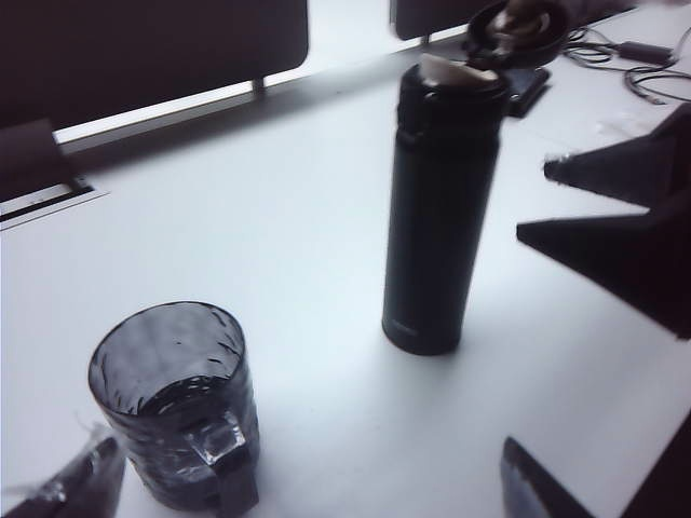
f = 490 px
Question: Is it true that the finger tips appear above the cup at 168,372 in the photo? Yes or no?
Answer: no

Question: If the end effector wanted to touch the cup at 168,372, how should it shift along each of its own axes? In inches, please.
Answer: left by 4.3 inches, down by 5.3 inches, forward by 6.8 inches

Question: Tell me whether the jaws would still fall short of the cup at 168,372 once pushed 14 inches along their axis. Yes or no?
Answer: no

